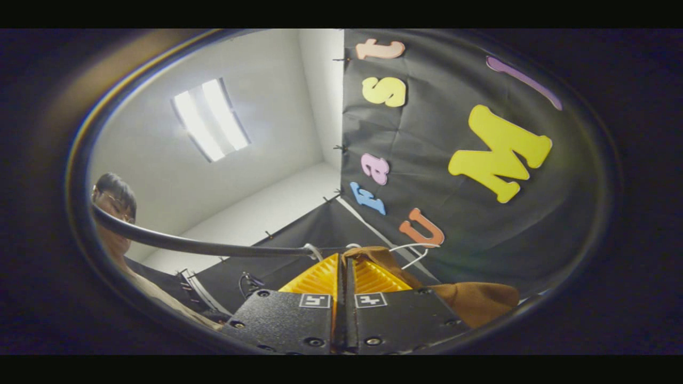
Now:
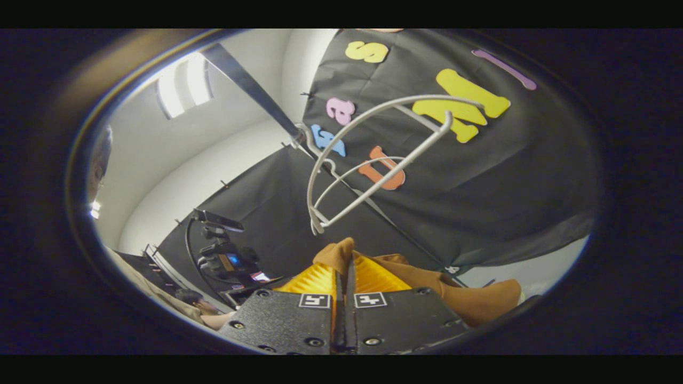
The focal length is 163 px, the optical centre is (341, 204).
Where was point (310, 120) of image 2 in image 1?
[348, 177]
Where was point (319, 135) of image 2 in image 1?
[358, 192]
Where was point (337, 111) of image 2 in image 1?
[372, 169]
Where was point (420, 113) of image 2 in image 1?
[457, 173]
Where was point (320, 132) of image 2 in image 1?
[359, 190]
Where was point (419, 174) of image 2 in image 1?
[459, 235]
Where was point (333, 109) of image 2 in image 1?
[368, 166]
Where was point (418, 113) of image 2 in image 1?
[454, 173]
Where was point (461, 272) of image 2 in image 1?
hidden
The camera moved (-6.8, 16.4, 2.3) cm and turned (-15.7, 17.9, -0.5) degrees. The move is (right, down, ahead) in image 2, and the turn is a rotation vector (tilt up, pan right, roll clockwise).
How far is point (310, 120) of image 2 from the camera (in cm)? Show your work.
Same point in image 1: (348, 177)
Lens distortion: too large to triangulate
Estimated depth ≈ 104.8 cm
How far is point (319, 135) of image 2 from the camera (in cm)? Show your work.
Same point in image 1: (358, 192)
Lens distortion: too large to triangulate
Estimated depth ≈ 115.4 cm
